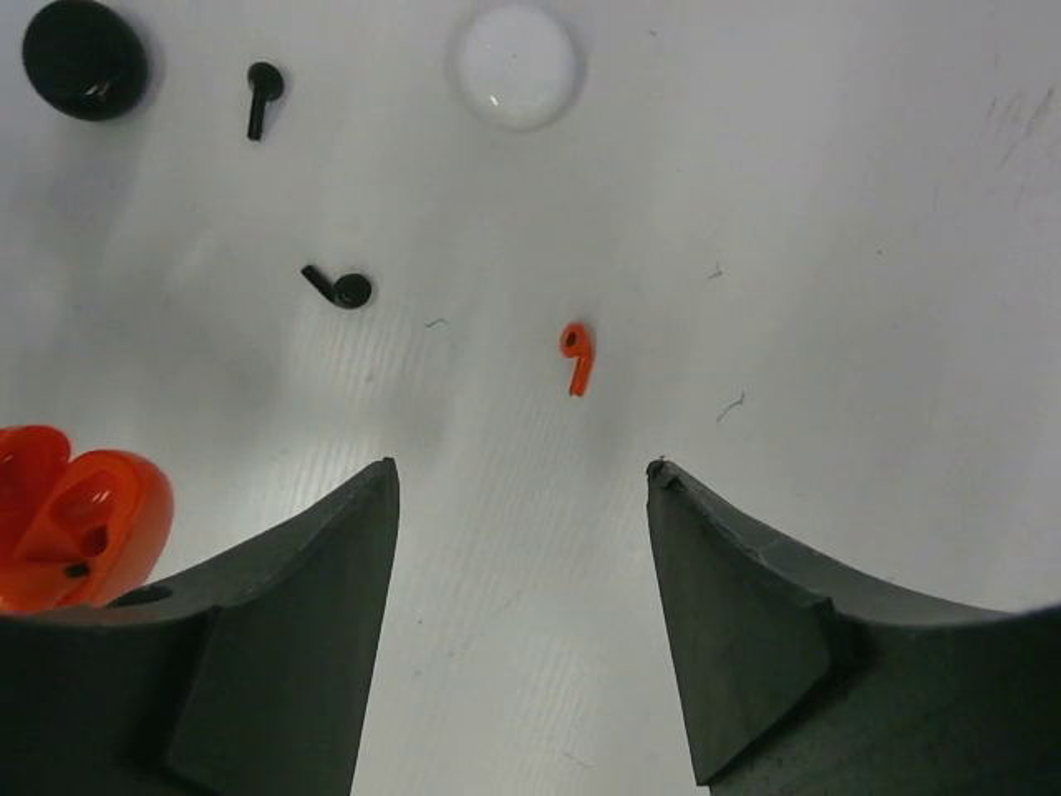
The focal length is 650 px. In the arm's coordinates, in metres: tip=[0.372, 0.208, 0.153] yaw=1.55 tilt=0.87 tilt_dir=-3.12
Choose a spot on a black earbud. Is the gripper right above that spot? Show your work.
Black earbud: at (352, 291)
Spot straight below the gripper: (538, 431)
Gap right in the picture ≈ -0.081 m
Gap up in the picture ≈ 0.061 m
Picture right, in the arm's axes = (cos(yaw), sin(yaw)) = (cos(1.55), sin(1.55)) = (0.021, 1.000)
Picture up, in the arm's axes = (-sin(yaw), cos(yaw)) = (-1.000, 0.021)
Move = gap right × picture right + gap up × picture up = -0.081 × (0.021, 1.000) + 0.061 × (-1.000, 0.021) = (-0.063, -0.080) m
Goal = tip + move = (0.372, 0.208) + (-0.063, -0.080) = (0.309, 0.128) m
Distance to move = √((-0.063)² + (-0.080)²) = 0.102 m
Lined up (within 0.02 m)? 0.102 ≥ 0.02, so no
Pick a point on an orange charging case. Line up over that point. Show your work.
Orange charging case: at (87, 521)
Spot straight below the gripper: (538, 431)
Gap right in the picture ≈ -0.100 m
Gap up in the picture ≈ -0.011 m
Picture right, in the arm's axes = (cos(yaw), sin(yaw)) = (cos(1.55), sin(1.55)) = (0.021, 1.000)
Picture up, in the arm's axes = (-sin(yaw), cos(yaw)) = (-1.000, 0.021)
Move = gap right × picture right + gap up × picture up = -0.100 × (0.021, 1.000) + (-0.011) × (-1.000, 0.021) = (0.009, -0.100) m
Goal = tip + move = (0.372, 0.208) + (0.009, -0.100) = (0.381, 0.108) m
Distance to move = √(0.009² + (-0.100)²) = 0.100 m
Lined up to begin with (within 0.02 m)? 0.100 ≥ 0.02, so no
